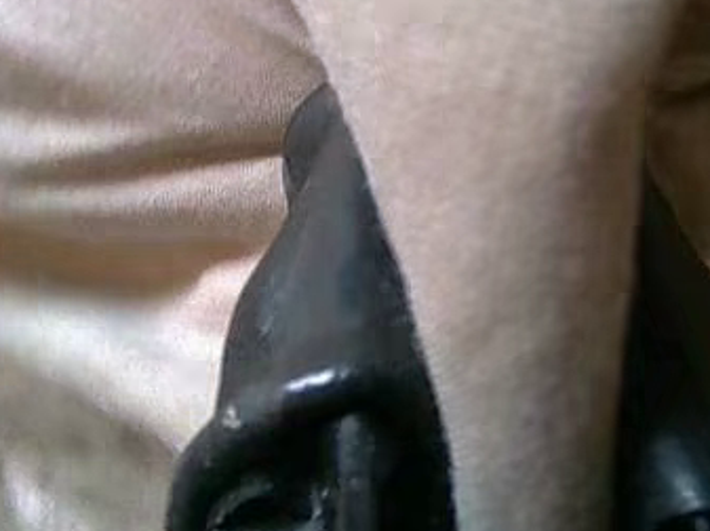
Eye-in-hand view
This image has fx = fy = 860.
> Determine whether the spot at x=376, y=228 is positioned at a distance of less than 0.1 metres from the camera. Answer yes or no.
Yes.
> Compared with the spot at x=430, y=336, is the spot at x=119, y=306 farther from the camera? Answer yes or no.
Yes.
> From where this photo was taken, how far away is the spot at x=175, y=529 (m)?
Looks like 0.067 metres.
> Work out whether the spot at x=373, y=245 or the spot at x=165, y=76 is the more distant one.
That would be the spot at x=165, y=76.
